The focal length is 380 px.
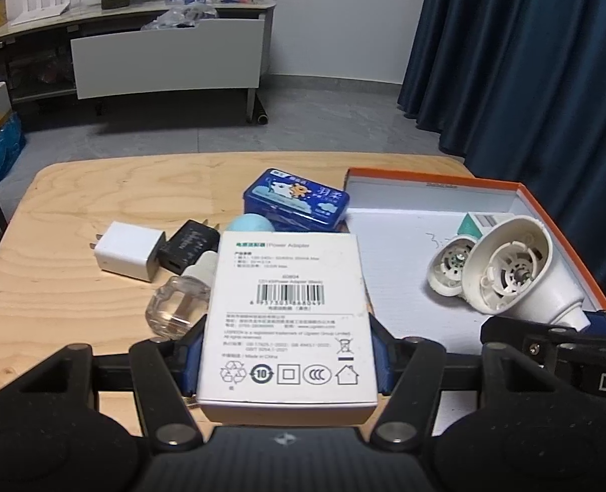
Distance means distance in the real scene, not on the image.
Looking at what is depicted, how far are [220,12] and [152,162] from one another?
2.827 feet

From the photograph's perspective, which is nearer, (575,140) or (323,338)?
(323,338)

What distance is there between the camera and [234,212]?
0.36 meters

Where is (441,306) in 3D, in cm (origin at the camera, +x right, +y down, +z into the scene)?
(11.6, 5.1, 29.8)

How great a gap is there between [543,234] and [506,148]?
118.7 centimetres

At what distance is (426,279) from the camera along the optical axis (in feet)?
1.05

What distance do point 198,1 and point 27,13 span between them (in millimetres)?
742

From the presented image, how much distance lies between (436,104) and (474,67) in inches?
11.23

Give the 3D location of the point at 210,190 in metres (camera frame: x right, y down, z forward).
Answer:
(-0.096, -0.058, 0.380)

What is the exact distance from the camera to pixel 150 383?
0.251 feet

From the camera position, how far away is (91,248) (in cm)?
29.8

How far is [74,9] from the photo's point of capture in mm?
988

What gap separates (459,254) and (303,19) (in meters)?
1.47

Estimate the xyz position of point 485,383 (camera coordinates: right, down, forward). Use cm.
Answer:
(4.3, 3.2, 7.6)

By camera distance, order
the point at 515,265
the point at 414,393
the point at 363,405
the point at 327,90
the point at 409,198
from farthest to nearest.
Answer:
the point at 327,90 → the point at 409,198 → the point at 515,265 → the point at 363,405 → the point at 414,393

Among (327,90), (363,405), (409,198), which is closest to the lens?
(363,405)

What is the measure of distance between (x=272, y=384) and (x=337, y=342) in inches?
1.01

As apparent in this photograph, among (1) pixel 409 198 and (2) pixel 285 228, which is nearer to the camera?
(2) pixel 285 228

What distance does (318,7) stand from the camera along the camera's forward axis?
135.9cm

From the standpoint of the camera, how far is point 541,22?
82.0 centimetres

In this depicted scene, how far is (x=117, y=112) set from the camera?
1.27 meters

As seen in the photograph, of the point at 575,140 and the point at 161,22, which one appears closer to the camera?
the point at 575,140

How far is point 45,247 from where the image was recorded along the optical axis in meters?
0.29
